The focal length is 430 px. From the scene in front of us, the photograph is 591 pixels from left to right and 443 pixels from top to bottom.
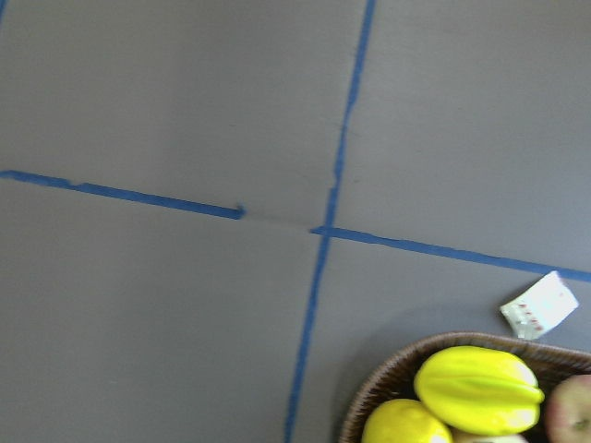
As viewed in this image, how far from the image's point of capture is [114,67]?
45.8 cm

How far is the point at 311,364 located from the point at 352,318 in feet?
0.20

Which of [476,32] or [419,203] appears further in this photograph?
[476,32]

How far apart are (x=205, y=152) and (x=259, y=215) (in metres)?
0.09

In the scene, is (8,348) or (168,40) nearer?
(8,348)

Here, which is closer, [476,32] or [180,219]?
[180,219]

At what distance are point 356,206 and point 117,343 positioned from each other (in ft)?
0.90

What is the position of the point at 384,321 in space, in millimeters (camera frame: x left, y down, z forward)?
(-88, 102, 428)

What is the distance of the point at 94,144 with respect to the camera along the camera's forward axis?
446mm

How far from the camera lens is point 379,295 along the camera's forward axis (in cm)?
43.1

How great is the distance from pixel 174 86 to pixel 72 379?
0.31 metres

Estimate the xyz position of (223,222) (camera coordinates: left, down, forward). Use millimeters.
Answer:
(75, 3, 437)

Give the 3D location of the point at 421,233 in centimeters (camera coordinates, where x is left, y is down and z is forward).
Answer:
(-12.9, 1.4, 44.1)

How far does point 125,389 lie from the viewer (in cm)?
41.2

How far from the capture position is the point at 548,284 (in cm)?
43.4

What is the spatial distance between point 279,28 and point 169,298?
1.024 feet

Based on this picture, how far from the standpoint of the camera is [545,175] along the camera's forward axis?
453mm

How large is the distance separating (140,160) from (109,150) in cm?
3.4

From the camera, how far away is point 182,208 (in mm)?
439

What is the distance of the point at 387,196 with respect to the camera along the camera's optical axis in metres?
0.45

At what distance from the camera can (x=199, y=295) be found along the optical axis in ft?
1.40
